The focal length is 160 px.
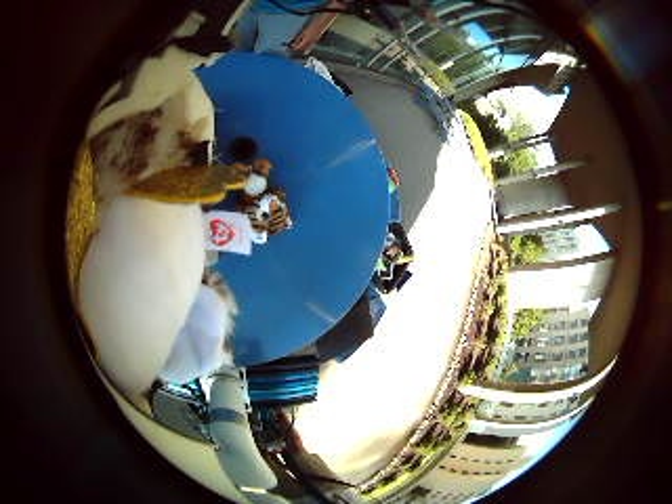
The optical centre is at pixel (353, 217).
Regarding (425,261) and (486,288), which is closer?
(425,261)

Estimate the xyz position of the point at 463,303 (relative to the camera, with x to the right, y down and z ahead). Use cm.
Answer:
(267.7, 172.8, 313.0)

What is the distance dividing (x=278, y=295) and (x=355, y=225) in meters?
0.301

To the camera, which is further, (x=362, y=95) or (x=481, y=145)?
(x=481, y=145)

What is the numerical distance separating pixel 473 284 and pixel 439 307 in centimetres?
247.3

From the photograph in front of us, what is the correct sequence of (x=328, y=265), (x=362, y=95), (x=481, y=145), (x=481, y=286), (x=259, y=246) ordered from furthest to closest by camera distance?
(x=481, y=145)
(x=481, y=286)
(x=362, y=95)
(x=328, y=265)
(x=259, y=246)

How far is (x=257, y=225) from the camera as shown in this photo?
0.287m

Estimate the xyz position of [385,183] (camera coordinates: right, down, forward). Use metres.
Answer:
(0.135, -0.195, 0.622)

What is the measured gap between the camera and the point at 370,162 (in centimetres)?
58.6

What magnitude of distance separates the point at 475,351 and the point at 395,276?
15.442 feet

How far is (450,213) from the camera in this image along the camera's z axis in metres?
3.140

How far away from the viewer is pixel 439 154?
3.409 metres

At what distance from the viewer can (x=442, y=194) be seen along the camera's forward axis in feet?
9.779

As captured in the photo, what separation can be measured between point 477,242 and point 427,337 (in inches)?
152.37

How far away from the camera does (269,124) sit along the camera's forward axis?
0.363m

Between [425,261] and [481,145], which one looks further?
[481,145]

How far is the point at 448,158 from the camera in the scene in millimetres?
3818

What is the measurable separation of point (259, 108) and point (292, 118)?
109 millimetres

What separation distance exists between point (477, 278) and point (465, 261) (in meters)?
1.262

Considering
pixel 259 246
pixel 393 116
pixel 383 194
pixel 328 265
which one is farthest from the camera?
pixel 393 116

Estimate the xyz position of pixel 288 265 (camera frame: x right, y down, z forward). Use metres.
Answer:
(-0.154, 0.082, 0.365)

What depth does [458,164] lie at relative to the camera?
4335mm

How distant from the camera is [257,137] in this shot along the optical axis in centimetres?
34.1
